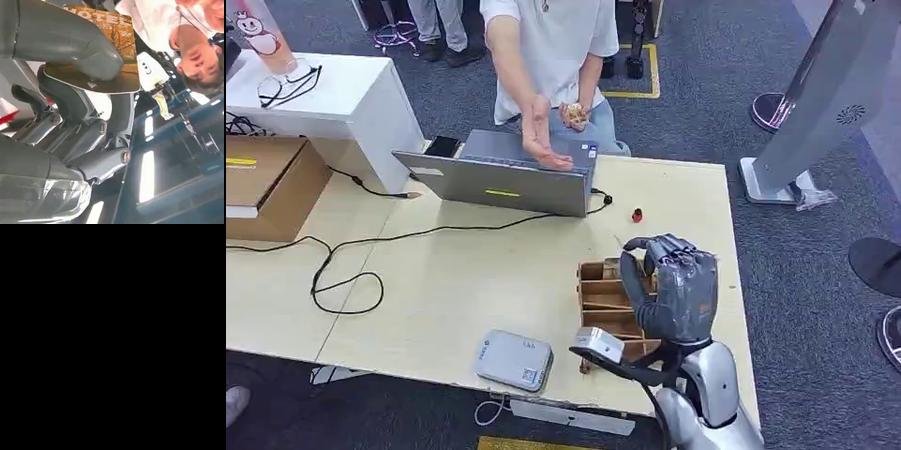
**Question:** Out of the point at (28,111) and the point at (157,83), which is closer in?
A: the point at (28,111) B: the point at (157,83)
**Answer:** A

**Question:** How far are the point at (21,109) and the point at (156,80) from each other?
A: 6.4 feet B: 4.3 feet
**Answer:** B

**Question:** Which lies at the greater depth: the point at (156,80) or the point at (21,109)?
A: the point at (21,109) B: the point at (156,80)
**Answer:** B

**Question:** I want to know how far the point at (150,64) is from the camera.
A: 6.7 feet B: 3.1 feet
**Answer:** A

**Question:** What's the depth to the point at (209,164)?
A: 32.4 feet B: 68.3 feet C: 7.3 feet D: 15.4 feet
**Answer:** C

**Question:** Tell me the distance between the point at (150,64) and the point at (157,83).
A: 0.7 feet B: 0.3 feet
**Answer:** A

